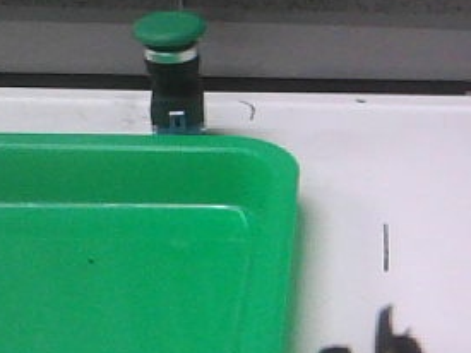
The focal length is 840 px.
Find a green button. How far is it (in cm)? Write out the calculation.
Position in the image: (161, 29)
Edge pixels: (134, 31), (202, 31)
Apparent size = 202 - 134 = 68 px
Actual size ≈ 3.5 cm
Depth = focal length × actual size / apparent size = 840 × 3.5 / 68 = 43.2 cm
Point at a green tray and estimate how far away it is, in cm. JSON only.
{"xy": [50, 312], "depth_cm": 35.8}
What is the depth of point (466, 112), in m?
0.528
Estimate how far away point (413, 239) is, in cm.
41.3
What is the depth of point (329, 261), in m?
0.395
